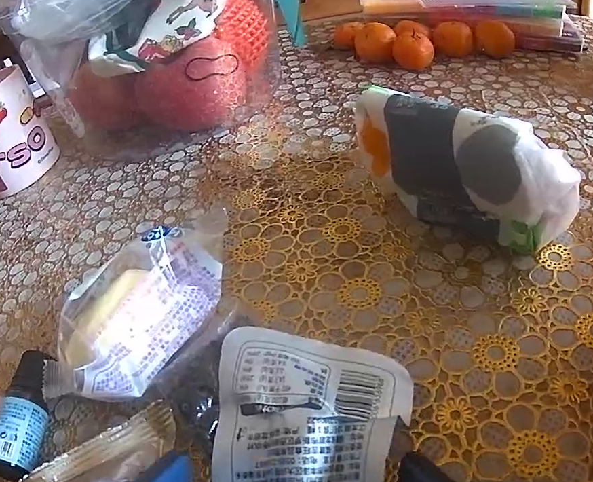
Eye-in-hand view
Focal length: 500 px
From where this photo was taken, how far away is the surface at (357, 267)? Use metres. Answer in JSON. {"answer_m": 0.242}
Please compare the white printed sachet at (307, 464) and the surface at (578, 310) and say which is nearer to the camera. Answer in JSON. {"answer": "white printed sachet at (307, 464)"}
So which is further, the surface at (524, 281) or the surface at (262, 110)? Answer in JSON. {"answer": "surface at (262, 110)"}
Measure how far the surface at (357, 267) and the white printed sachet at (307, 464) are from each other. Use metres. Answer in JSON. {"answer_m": 0.122}
